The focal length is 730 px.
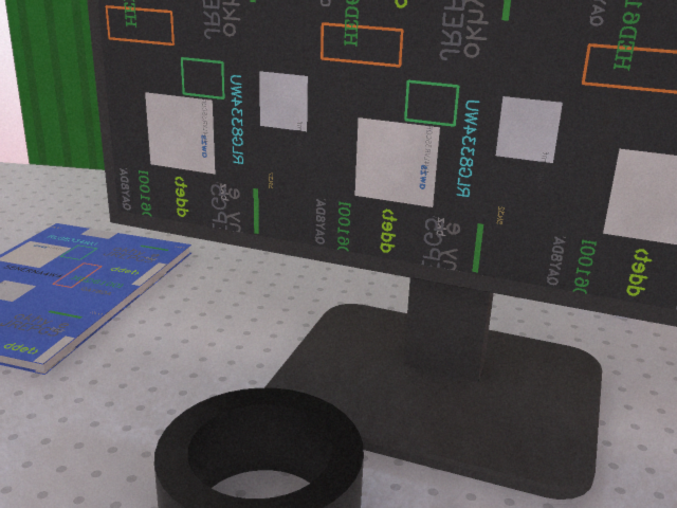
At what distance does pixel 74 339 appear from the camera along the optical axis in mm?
558

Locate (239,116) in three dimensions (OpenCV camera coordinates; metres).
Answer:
(-0.067, -0.092, 0.494)

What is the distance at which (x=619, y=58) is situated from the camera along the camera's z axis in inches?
15.76

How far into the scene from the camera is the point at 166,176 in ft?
1.749

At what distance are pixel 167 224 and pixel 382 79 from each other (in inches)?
7.98

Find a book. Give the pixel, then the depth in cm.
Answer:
(72, 289), 62.9 cm

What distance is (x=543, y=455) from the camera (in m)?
0.450

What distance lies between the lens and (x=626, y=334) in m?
0.607

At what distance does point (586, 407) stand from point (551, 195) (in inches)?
6.09

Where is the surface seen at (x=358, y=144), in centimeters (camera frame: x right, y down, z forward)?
(1.3, -7.0, 47.2)

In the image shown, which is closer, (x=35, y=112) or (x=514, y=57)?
(x=514, y=57)

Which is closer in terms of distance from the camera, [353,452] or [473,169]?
[353,452]

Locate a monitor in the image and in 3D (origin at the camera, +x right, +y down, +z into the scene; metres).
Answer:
(420, 189), at (0.052, -0.041, 0.469)

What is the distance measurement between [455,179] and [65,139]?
1044 mm

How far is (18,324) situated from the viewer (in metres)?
0.573

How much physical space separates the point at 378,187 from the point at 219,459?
19.5 cm

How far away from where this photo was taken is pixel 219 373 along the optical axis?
1.765ft

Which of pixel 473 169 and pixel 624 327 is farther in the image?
pixel 624 327

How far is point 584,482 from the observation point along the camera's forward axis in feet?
1.410
